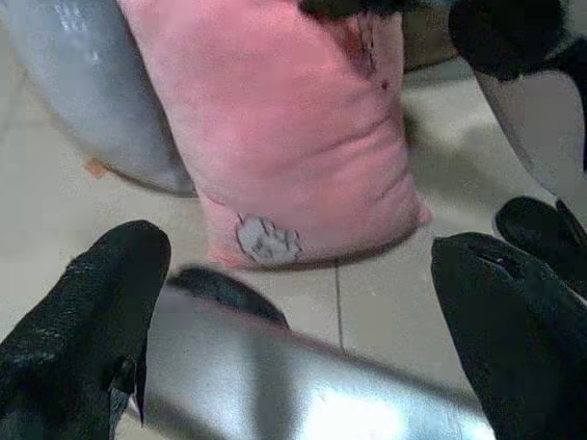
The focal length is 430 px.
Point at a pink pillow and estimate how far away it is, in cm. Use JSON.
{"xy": [281, 99], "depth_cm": 38.1}
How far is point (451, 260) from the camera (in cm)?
9.3
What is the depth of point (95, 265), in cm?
7.3
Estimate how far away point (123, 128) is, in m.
0.50
